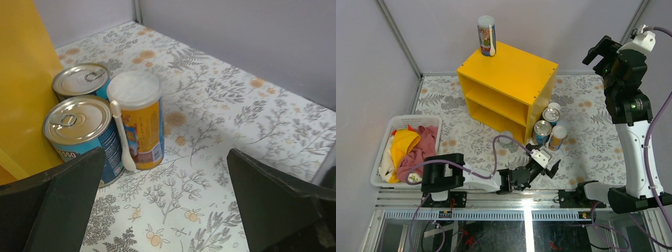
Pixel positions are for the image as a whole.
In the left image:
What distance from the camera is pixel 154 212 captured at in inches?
11.18

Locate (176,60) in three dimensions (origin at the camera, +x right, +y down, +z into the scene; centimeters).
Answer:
(1.9, -18.6, 55.3)

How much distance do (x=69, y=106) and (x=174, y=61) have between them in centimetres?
34.6

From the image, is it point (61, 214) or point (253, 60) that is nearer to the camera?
point (61, 214)

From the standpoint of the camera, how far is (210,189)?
30.5 centimetres

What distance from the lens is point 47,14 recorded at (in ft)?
1.882

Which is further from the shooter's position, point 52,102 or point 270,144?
point 270,144

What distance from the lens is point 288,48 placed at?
0.473m

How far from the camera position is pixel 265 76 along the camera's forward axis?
54.7 cm

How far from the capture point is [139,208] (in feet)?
0.946

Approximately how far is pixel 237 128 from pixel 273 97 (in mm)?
133

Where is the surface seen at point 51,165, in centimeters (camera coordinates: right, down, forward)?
(-14.7, 4.6, 25.4)

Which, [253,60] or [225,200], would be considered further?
[253,60]

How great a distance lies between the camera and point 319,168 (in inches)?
12.87

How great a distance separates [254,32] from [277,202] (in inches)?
20.96

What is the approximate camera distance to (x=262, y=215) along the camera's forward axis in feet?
0.321

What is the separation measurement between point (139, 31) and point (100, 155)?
62.9 cm

